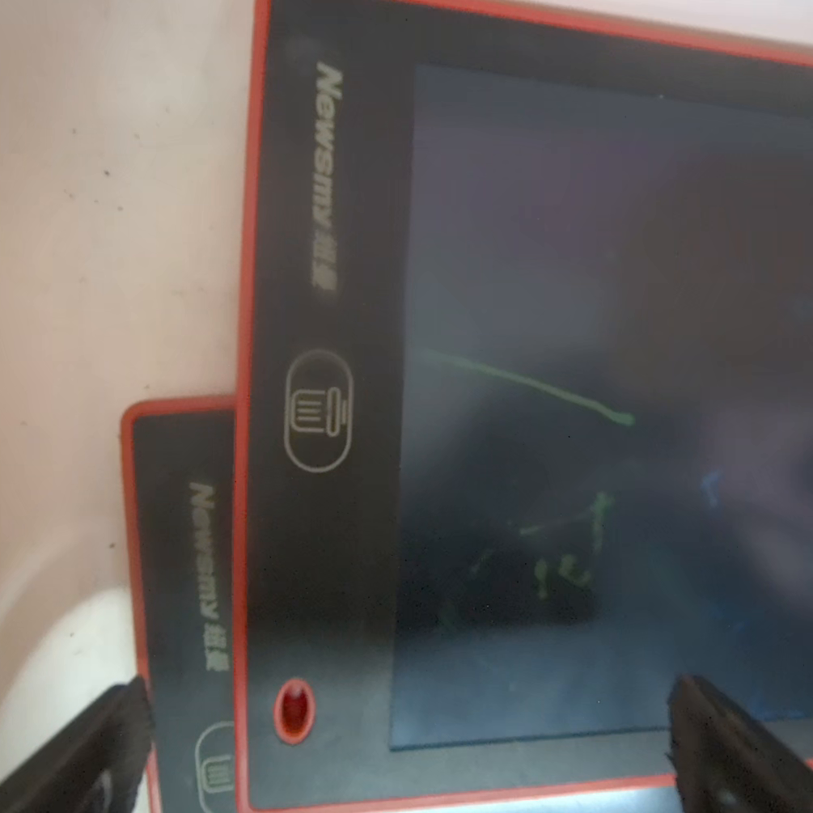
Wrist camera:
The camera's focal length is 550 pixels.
Shift needed to aim at the tablet located at (x=714, y=336), excluding any forward motion in centimetres?
Answer: Right: 6.6 cm, up: 4.6 cm.
What is the forward (approach-axis) distance from the jaw tips to the tablet located at (x=714, y=336) in centimetres?
Answer: 4.9 cm.
